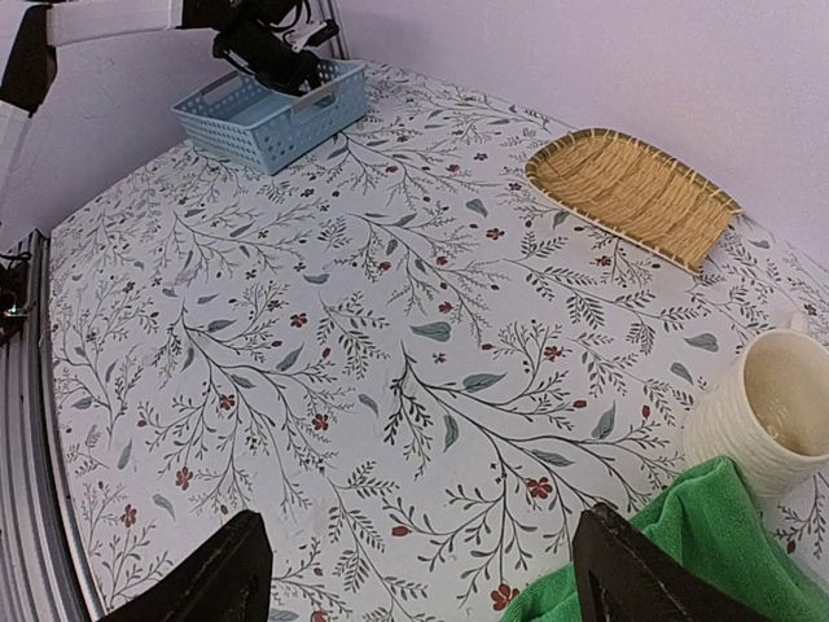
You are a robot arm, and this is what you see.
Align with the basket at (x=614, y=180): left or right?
right
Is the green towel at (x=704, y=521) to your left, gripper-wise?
no
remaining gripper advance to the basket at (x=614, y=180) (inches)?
approx. 15.3 inches
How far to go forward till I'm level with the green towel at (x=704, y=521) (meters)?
approx. 0.061 meters
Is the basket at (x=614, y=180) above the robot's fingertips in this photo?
yes
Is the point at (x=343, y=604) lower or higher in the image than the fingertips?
lower
